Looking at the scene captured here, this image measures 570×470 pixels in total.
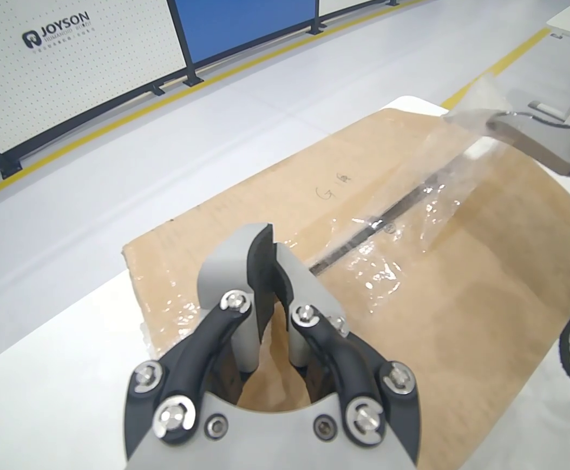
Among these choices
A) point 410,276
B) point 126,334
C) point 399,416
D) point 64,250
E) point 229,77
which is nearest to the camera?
point 399,416

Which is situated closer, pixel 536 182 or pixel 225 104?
pixel 536 182

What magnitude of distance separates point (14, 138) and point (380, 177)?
7.565 feet

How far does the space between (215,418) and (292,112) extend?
1907mm

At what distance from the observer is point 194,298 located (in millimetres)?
159

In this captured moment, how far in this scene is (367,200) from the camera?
0.659 ft

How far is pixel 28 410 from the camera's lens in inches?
10.33

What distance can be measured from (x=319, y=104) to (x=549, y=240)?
1855mm

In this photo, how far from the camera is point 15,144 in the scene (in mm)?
1523

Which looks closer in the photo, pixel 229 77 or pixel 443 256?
pixel 443 256

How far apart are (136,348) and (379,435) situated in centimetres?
34.0

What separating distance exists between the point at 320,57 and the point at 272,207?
8.488 feet

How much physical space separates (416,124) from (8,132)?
229.3 centimetres

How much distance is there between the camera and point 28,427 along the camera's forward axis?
9.93 inches

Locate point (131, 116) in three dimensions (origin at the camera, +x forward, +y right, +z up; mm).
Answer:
(1861, -1147, 893)

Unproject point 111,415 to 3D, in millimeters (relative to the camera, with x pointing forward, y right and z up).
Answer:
(263, -195, -203)

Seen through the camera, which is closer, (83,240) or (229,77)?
(83,240)

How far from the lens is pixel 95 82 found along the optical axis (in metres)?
1.654

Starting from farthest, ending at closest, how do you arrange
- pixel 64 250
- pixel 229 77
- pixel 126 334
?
1. pixel 229 77
2. pixel 64 250
3. pixel 126 334

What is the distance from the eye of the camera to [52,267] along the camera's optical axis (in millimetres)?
1098

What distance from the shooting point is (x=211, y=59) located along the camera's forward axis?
6.990 feet

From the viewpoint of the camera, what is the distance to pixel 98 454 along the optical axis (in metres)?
0.241

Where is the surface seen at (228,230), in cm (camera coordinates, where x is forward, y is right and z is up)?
(19.8, -4.4, 0.3)
